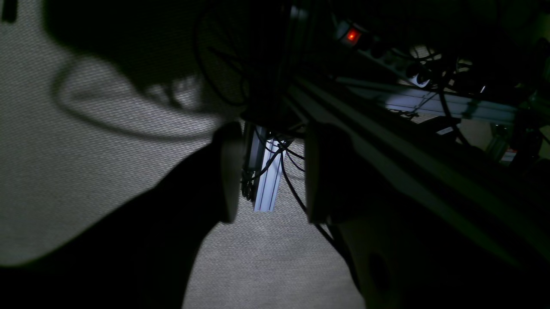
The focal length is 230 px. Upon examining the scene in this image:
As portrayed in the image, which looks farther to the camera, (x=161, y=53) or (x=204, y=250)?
(x=204, y=250)

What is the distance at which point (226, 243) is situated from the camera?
79.1cm

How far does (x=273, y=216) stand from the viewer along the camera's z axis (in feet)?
2.560

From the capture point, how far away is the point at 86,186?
652mm

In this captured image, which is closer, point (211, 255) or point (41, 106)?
point (41, 106)

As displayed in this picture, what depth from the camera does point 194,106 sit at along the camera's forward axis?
0.606 meters

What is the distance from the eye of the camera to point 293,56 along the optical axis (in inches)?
19.42

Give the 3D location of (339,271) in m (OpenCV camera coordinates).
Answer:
(0.252, 0.484, 0.979)

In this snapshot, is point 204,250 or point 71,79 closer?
point 71,79

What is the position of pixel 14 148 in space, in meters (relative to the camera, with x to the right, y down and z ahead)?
(-0.664, -0.021, 0.570)

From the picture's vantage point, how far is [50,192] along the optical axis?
2.093ft

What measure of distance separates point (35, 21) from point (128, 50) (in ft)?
0.585

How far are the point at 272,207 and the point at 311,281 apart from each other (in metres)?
0.479

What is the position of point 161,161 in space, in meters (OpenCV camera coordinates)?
(-0.333, 0.013, 0.658)

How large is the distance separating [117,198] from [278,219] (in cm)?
49.5

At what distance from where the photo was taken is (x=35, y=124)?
1.826 ft

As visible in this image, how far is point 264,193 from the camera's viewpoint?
0.678m

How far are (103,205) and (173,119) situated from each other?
355 millimetres

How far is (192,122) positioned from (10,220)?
1.986ft

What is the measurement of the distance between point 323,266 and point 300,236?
0.702 feet

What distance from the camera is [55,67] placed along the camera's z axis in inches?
20.21
